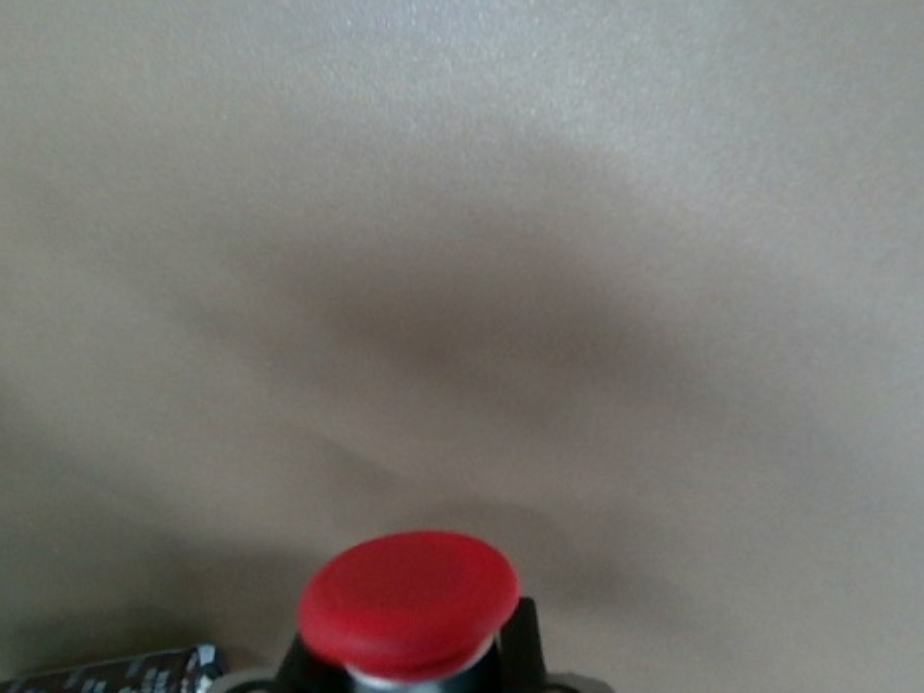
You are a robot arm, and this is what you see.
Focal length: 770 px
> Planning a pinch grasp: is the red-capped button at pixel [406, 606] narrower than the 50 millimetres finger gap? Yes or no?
yes
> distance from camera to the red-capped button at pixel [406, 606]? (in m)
0.127 metres
